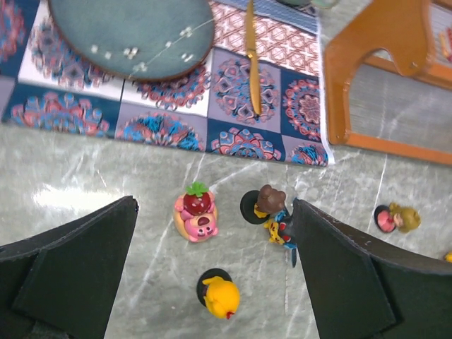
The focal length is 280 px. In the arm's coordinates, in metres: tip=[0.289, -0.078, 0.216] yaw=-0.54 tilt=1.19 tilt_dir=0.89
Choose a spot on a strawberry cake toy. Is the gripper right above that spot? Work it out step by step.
Strawberry cake toy: at (195, 215)
Spot straight below the gripper: (162, 230)
Error right in the picture ≈ 0.031 m
Error up in the picture ≈ 0.016 m
Picture right, in the arm's axes = (cos(yaw), sin(yaw)) = (cos(-0.54), sin(-0.54)) = (0.858, -0.514)
Picture up, in the arm's axes = (-sin(yaw), cos(yaw)) = (0.514, 0.858)
Move = error right × picture right + error up × picture up = 0.031 × (0.858, -0.514) + 0.016 × (0.514, 0.858) = (0.035, -0.002) m
New position = tip + move = (0.289, -0.078) + (0.035, -0.002) = (0.324, -0.080) m
Distance to move = √(0.035² + (-0.002)²) = 0.035 m
Lined up (within 0.02 m)? 0.035 ≥ 0.02, so no
